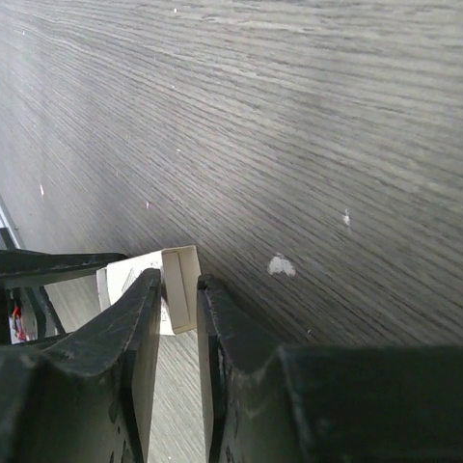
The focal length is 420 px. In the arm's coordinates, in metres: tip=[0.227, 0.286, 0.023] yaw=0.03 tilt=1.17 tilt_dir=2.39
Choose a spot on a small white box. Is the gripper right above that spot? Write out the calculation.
Small white box: pixel (176, 260)
Going straight down, the gripper lands at: (177, 280)
Error right in the picture ~ -0.003 m
Error up in the picture ~ 0.006 m
Picture right, in the arm's axes = (cos(yaw), sin(yaw)) = (cos(0.03), sin(0.03)) = (1.000, 0.030)
Picture up, in the arm's axes = (-sin(yaw), cos(yaw)) = (-0.030, 1.000)
Move = error right * picture right + error up * picture up = -0.003 * (1.000, 0.030) + 0.006 * (-0.030, 1.000) = (-0.003, 0.006) m
Target = tip + move = (0.227, 0.286) + (-0.003, 0.006) = (0.224, 0.292) m
Length of the move = sqrt((-0.003)**2 + 0.006**2) = 0.007 m
Lined up (within 0.02 m)? 0.007 < 0.02, so yes
